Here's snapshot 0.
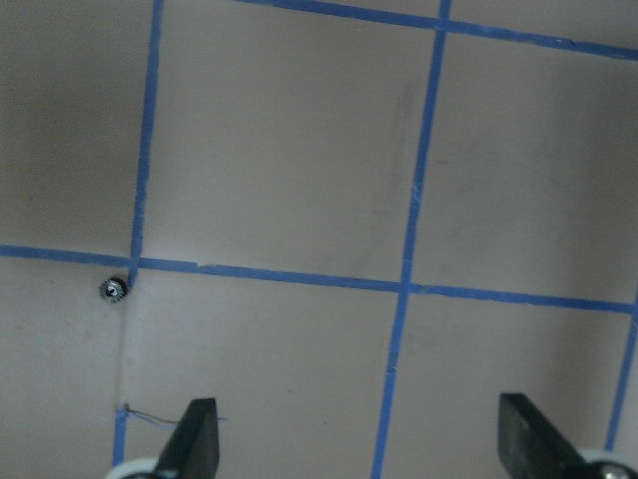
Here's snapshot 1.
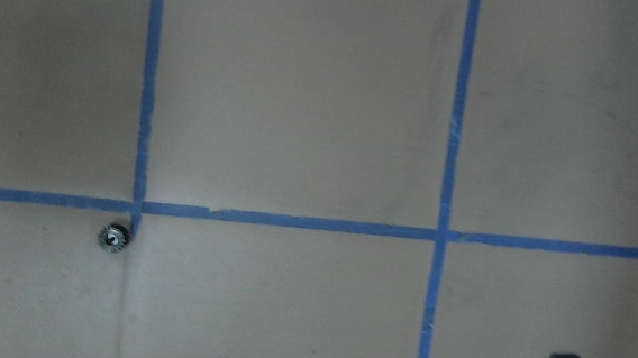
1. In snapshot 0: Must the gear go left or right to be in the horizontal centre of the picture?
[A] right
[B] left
A
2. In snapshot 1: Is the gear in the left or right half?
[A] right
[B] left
B
